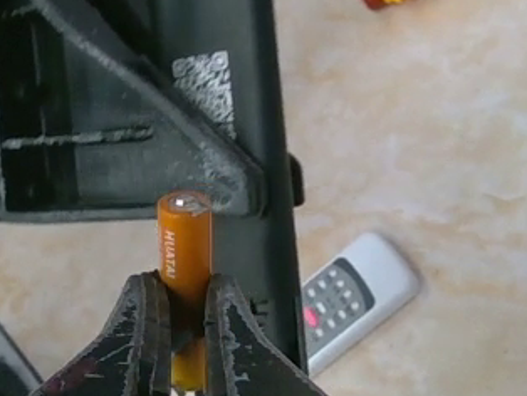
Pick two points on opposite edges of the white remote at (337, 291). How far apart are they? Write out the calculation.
Real size ≈ 5.2 cm
Endpoints: (320, 269), (369, 331)
Size in pixels = √((369 − 320)² + (331 − 269)²) = 79 px
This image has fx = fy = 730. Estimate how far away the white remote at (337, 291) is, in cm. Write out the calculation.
Depth = focal length × real size ÷ size in pixels = 730 × 5.2 ÷ 79 = 48.1 cm
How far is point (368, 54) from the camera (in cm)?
56.5
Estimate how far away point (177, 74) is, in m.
0.203
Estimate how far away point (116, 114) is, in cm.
20.6
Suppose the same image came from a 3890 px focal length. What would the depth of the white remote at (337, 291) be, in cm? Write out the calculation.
Depth = focal length × real size ÷ size in pixels = 3890 × 5.2 ÷ 79 = 256.1 cm
